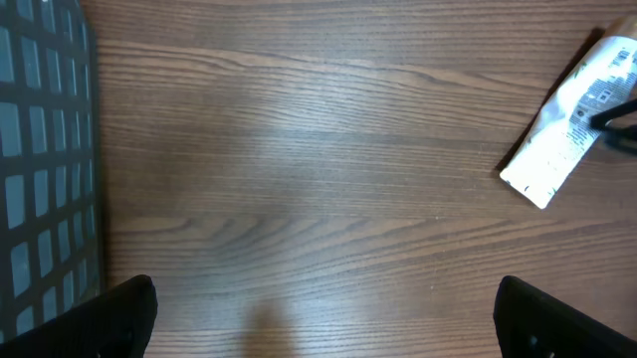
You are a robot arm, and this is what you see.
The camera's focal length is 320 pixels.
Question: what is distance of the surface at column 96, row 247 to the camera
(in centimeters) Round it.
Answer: approximately 28 cm

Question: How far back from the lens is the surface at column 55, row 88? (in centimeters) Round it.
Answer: approximately 20 cm

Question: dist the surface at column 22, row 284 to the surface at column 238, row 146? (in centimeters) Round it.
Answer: approximately 19 cm

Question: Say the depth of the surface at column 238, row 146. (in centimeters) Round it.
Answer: approximately 32 cm

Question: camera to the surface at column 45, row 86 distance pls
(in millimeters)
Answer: approximately 190 mm

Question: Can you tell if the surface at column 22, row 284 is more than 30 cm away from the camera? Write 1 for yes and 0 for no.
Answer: 0

